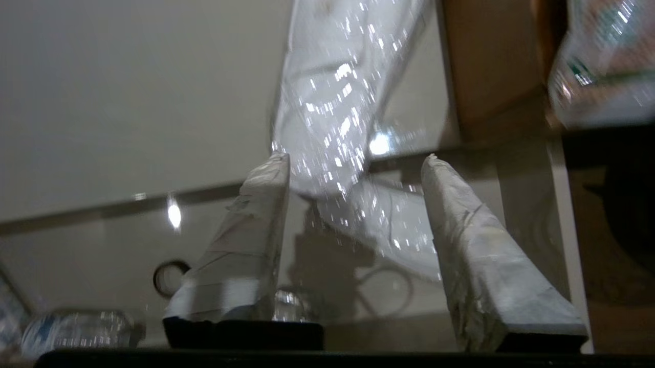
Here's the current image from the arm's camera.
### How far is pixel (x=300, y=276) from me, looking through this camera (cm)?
Pixel (x=300, y=276) lies at roughly 56.5 centimetres from the camera.

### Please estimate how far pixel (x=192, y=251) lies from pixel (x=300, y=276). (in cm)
The distance of pixel (x=192, y=251) from pixel (x=300, y=276) is about 19.5 centimetres.

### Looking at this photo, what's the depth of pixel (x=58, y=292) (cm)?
Pixel (x=58, y=292) sits 58.9 centimetres from the camera.

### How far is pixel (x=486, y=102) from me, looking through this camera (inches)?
In camera coordinates, pixel (x=486, y=102) has a depth of 10.6 inches.

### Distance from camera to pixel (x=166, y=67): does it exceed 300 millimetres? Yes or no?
yes

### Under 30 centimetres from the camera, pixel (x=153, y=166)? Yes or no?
no

